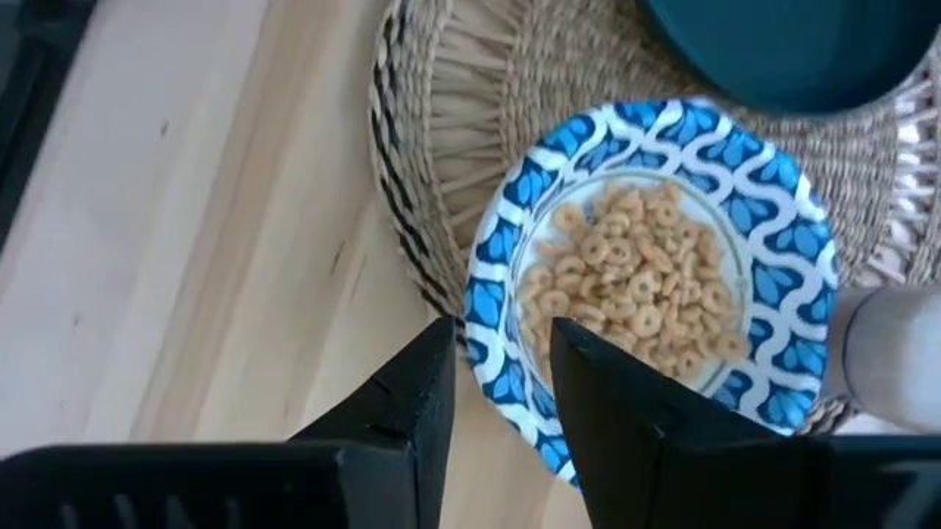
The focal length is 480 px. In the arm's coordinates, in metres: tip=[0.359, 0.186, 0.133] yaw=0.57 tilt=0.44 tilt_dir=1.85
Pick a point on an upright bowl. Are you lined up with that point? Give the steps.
Upright bowl: at (655, 287)
Going straight down, the gripper lands at: (468, 324)
Offset right in the picture ≈ 0.097 m
Offset up in the picture ≈ 0.015 m
Picture right, in the arm's axes = (cos(yaw), sin(yaw)) = (cos(0.57), sin(0.57)) = (0.842, 0.540)
Picture up, in the arm's axes = (-sin(yaw), cos(yaw)) = (-0.540, 0.842)
Move = offset right · picture right + offset up · picture up = 0.097 · (0.842, 0.540) + 0.015 · (-0.540, 0.842) = (0.074, 0.065) m
New position = tip + move = (0.359, 0.186) + (0.074, 0.065) = (0.433, 0.251) m
Length of the move = √(0.074² + 0.065²) = 0.098 m
Lined up (within 0.02 m)? 0.098 ≥ 0.02, so no
